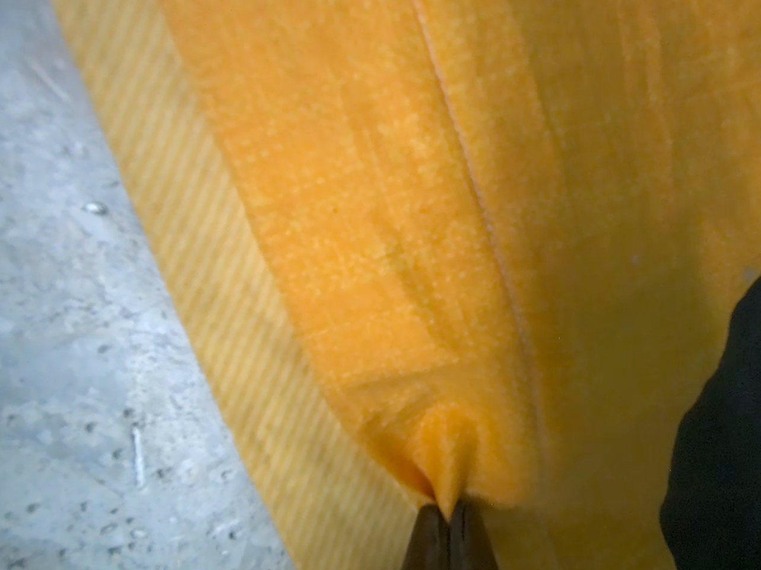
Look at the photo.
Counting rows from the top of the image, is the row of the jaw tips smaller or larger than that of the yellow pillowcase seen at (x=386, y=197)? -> The row number is larger for the jaw tips.
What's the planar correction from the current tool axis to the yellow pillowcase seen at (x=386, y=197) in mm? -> About 10 mm left and 71 mm up.
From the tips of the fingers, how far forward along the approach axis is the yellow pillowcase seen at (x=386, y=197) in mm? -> Close to 11 mm.
